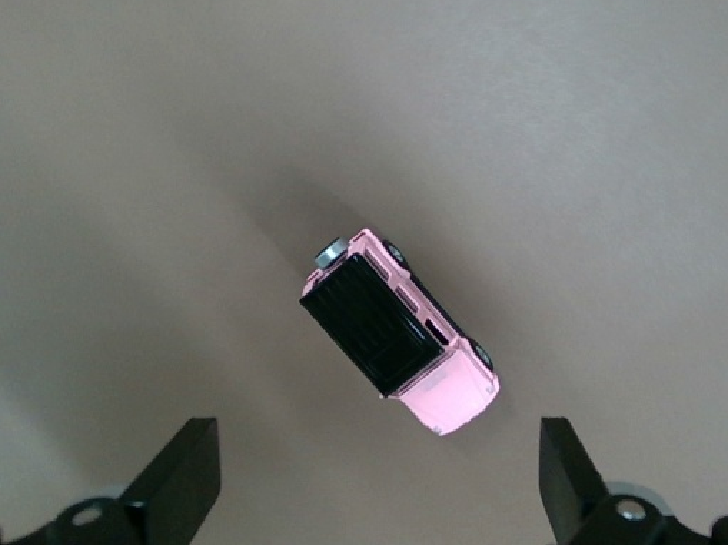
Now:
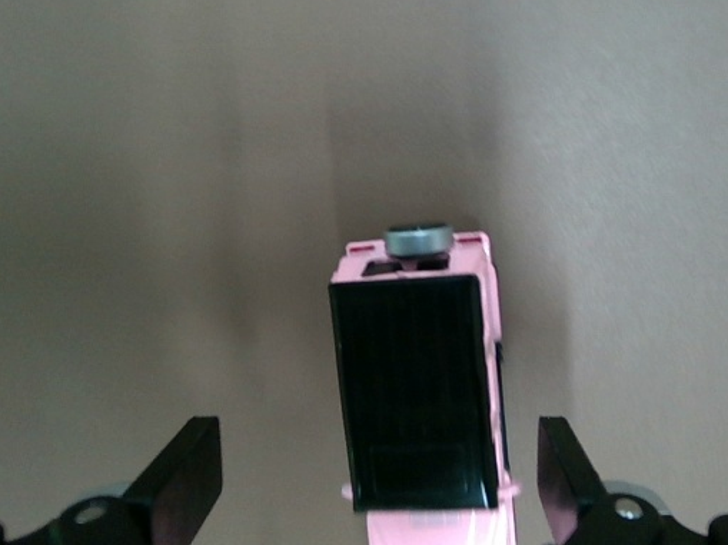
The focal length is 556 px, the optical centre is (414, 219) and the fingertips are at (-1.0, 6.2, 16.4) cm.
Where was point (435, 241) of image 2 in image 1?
[338, 248]
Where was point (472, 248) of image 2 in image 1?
[360, 239]
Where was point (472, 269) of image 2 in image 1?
[361, 249]
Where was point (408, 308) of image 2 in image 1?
[337, 286]
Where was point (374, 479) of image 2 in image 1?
[380, 375]
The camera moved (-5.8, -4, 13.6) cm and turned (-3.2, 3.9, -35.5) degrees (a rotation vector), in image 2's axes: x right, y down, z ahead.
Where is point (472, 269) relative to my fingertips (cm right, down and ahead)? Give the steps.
Match in image 1: (361, 249)
Lens distortion: small
Corrected for the turn = (361, 249) rotated by (3.2, -3.9, 35.5) degrees = (327, 172)
Disparity in x = 327 - 472 = -145 px
Pixels from centre = 327 - 414 = -87 px
Depth = (focal length * move right - pixels from centre * move ahead) / disparity = (556 * (-5.8) - (-87) * 13.6) / (-145) = (-3224.8 - (-1183.2)) / (-145) = -2041.6 / (-145) = 14.1 cm
Right of the camera = (x - centre x) * depth / focal length = (472 - 414) * 14.1 / 556 = 1.5 cm
Down from the camera = (y - centre y) * depth / focal length = (269 - 219) * 14.1 / 556 = 1.3 cm
From the fingertips = (right, down, depth) - fingertips = (1.5, 1.3, 14.1) - (-1.0, 6.2, 16.4) = (2.5, -4.9, -2.3) cm
Between the fingers? no
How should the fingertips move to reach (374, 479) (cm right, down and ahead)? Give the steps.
Match in image 1: (380, 375)
Lens distortion: small
Corrected for the turn = (380, 375) rotated by (3.2, -3.9, 35.5) degrees = (270, 286)
Disparity in y = 286 - 479 = -193 px
Pixels from centre = 286 - 219 = 67 px
Depth = (focal length * move down - pixels from centre * move ahead) / disparity = (556 * (-4) - 67 * 13.6) / (-193) = (-2224 - 911.2) / (-193) = -3135.2 / (-193) = 16.2 cm
Right of the camera = (x - centre x) * depth / focal length = (374 - 414) * 16.2 / 556 = -1.2 cm
Down from the camera = (y - centre y) * depth / focal length = (479 - 219) * 16.2 / 556 = 7.6 cm
From the fingertips = (right, down, depth) - fingertips = (-1.2, 7.6, 16.2) - (-1.0, 6.2, 16.4) = (-0.2, 1.4, -0.2) cm
Between the fingers? maybe
